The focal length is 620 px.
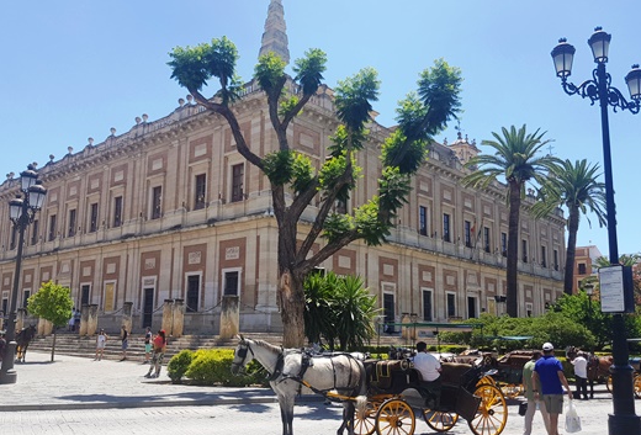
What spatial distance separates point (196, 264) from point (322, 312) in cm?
1435

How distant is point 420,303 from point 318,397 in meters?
22.0

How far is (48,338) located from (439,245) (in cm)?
2322

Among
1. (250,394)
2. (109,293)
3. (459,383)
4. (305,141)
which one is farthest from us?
(109,293)

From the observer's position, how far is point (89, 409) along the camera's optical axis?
12811mm

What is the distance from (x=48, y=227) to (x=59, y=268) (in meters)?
4.22

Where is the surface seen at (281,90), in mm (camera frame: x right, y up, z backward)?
(-1204, 3943, -19120)

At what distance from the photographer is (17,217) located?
1923 centimetres

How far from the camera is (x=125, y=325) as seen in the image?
93.2 ft

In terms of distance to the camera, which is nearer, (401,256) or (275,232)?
(275,232)

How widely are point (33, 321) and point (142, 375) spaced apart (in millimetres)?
21854

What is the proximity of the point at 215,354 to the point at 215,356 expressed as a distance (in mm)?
223

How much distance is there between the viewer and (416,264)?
36615 mm

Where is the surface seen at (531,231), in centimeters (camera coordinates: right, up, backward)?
(1793, -115, -5219)

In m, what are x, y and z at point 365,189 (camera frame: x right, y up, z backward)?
(2.44, 1.54, -33.39)

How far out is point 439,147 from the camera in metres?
41.1

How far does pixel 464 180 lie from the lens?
3795cm

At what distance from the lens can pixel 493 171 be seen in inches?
1396

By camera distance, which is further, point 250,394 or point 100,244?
point 100,244

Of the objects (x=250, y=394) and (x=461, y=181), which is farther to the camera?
(x=461, y=181)

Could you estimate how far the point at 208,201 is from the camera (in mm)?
31530

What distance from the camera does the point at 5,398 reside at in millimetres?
13602

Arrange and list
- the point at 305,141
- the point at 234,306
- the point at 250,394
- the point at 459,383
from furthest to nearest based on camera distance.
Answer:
the point at 305,141
the point at 234,306
the point at 250,394
the point at 459,383
